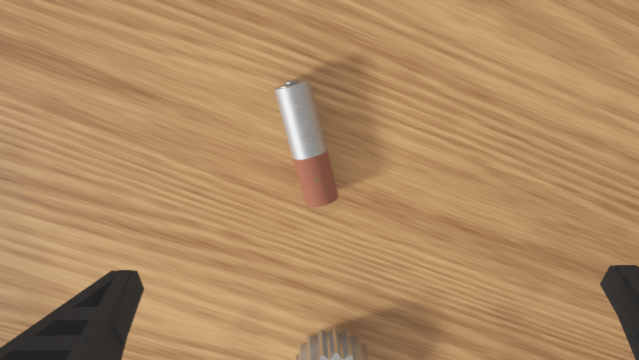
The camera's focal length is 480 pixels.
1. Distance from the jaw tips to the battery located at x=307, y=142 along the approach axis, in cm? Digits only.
8.5
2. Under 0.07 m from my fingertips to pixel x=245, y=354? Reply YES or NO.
NO
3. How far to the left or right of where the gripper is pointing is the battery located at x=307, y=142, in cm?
1.7 left
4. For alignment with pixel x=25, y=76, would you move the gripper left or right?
left
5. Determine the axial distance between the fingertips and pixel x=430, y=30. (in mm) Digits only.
115
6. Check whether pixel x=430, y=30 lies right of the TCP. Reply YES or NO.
YES
